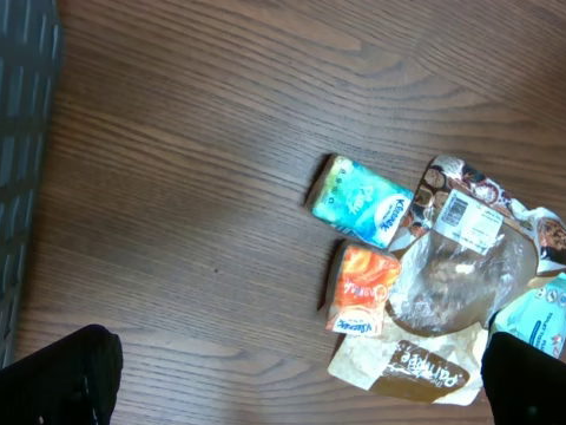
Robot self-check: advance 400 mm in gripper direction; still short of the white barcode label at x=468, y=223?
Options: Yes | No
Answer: No
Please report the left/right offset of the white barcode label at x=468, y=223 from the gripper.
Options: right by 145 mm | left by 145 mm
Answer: right by 145 mm
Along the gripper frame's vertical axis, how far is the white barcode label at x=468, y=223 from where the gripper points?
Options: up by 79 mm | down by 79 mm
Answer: down by 79 mm
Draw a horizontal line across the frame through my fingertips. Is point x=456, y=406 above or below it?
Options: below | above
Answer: below
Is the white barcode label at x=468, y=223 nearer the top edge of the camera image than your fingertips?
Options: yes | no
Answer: yes
